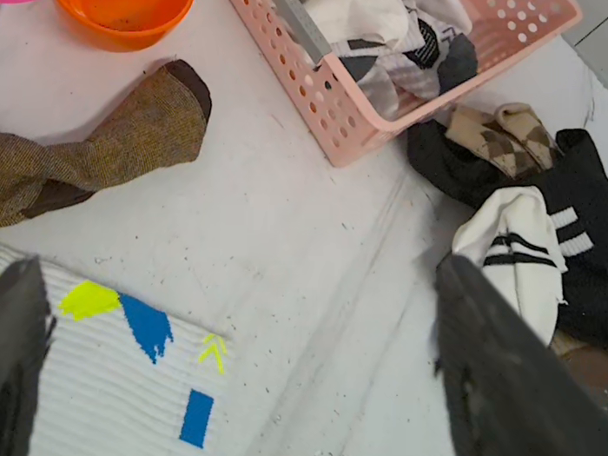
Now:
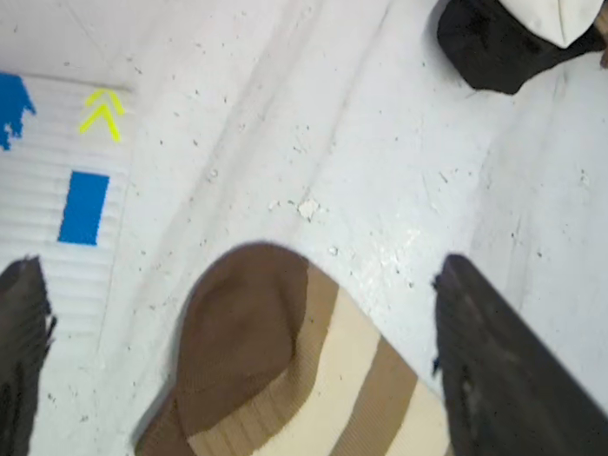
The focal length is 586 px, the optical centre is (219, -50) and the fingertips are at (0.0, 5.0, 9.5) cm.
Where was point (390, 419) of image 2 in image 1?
out of view
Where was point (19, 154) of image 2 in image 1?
[161, 369]
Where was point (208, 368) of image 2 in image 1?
out of view
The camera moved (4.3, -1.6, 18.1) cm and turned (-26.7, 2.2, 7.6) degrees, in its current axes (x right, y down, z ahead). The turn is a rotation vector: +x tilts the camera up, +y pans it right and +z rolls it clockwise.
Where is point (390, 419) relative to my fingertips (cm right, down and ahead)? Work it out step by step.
Same point in image 1: out of view, so can't triangulate
Depth by eye ≈ 21.8 cm
Right of the camera ≈ 6.3 cm
Down from the camera ≈ 16.4 cm
From the fingertips = (right, down, depth) − fingertips = (6.3, 16.4, 21.8) − (0.0, 5.0, 9.5) = (6.3, 11.4, 12.3) cm
Between the fingers? no
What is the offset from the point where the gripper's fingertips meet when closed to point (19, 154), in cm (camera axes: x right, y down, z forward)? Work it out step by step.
Same point in image 1: (161, 369)
Lens distortion: small
Without the rotation = (161, 369) rotated by (26.7, -2.2, -7.6) degrees = (180, 47)
Shift in x = 180 − 19 = 161 px
Pixels from centre = 180 − 219 = -39 px
Depth = (focal length × move right − pixels from centre × move ahead) ÷ shift = (586 × 4.3 − (-39) × 18.1) ÷ 161 = (2519.8 − (-705.9)) ÷ 161 = 3225.7 ÷ 161 = 20.0 cm
Right of the camera ≈ -6.9 cm
Down from the camera ≈ 6.6 cm
From the fingertips = (right, down, depth) − fingertips = (-6.9, 6.6, 20.0) − (0.0, 5.0, 9.5) = (-6.9, 1.6, 10.5) cm
Between the fingers? no
